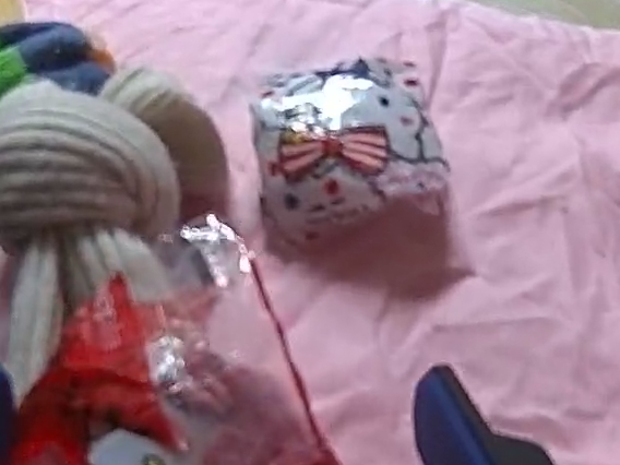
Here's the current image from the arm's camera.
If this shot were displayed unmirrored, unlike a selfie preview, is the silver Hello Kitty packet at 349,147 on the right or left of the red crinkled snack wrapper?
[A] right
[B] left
[A]
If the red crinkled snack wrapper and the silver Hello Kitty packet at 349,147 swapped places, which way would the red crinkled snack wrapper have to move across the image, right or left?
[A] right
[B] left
[A]
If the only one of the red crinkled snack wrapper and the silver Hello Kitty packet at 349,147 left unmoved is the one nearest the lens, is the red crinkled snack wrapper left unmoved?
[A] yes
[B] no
[A]
